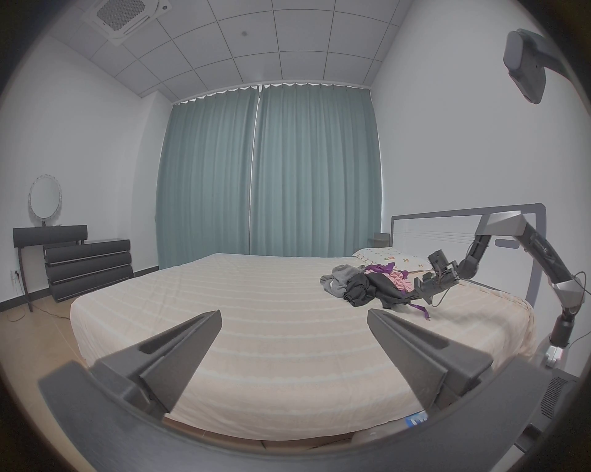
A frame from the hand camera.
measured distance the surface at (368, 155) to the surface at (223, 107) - 2.26 meters
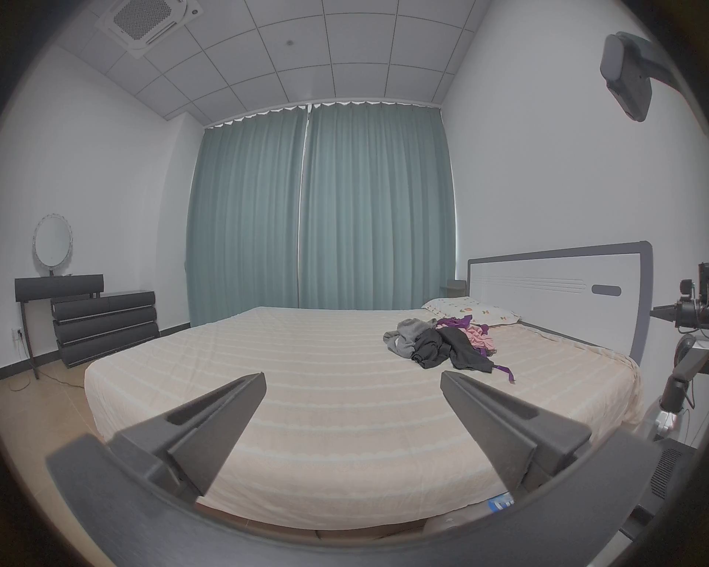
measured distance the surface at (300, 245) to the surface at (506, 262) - 1.86 meters
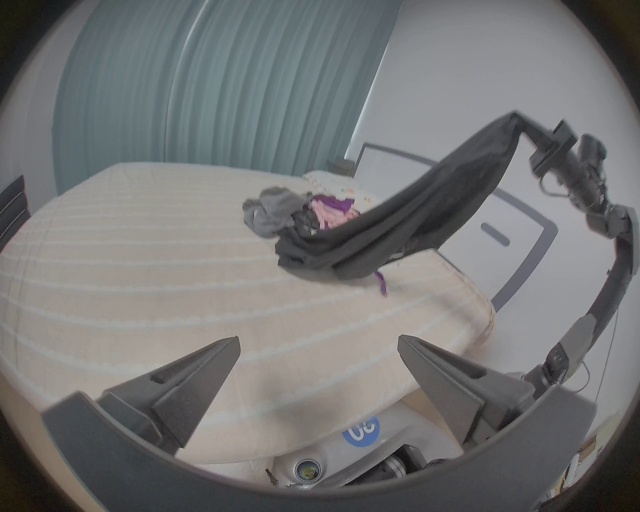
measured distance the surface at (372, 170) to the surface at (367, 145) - 0.28 meters
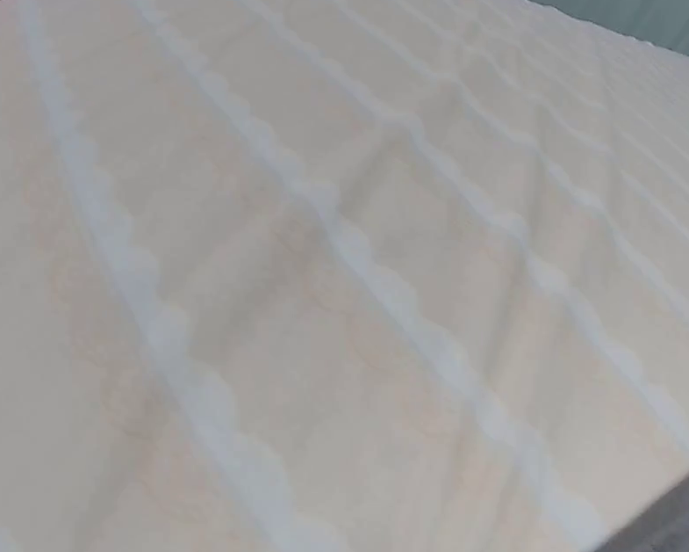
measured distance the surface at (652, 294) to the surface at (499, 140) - 0.13 meters
